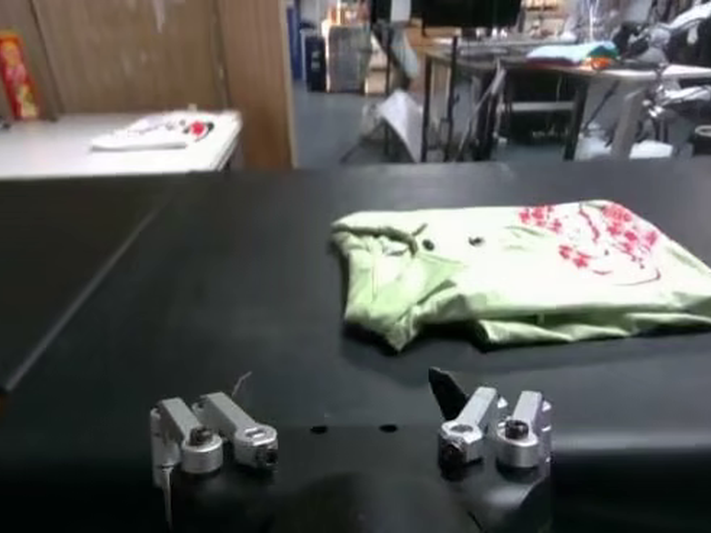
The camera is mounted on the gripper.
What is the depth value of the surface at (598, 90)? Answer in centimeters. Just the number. 346.0
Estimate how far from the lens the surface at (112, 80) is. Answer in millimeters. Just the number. 1359
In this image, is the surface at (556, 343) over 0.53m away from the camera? No.
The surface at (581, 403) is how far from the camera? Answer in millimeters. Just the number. 320
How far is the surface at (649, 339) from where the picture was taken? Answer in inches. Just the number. 14.9
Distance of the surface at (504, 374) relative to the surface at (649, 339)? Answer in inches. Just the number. 5.0
